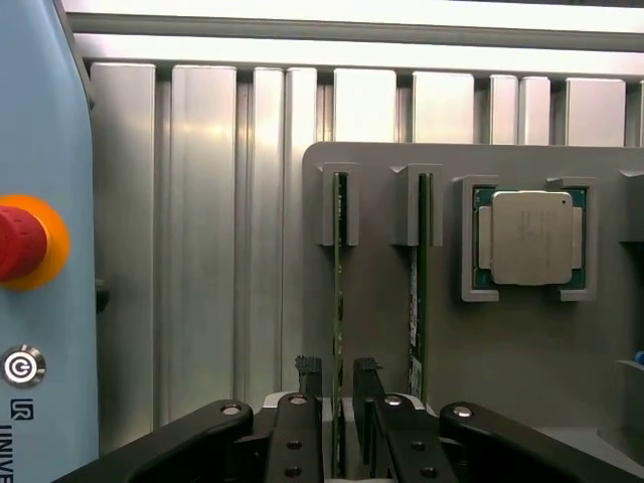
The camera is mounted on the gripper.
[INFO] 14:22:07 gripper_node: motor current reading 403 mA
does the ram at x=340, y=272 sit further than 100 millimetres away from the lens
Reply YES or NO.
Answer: YES
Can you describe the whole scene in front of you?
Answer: My black gripper fingers are on either side of a thin green circuit board standing upright in a grey fixture. Another upright board and a processor with a metal lid sit in the same fixture, which rests on a ribbed metal surface. On the left is part of a light blue device with a red button on an orange base and a round power button.
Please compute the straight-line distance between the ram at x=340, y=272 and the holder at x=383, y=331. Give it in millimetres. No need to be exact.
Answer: 39
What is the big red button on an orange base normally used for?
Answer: It is normally used to stop a machine quickly in an emergency.
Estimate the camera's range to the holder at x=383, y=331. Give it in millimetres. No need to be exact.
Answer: 191
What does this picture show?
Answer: It shows a robot gripper around an upright circuit board in a grey fixture that also holds a processor, with a light blue control device at the left.
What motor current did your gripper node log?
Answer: The gripper node logged a motor current of 403 mA.
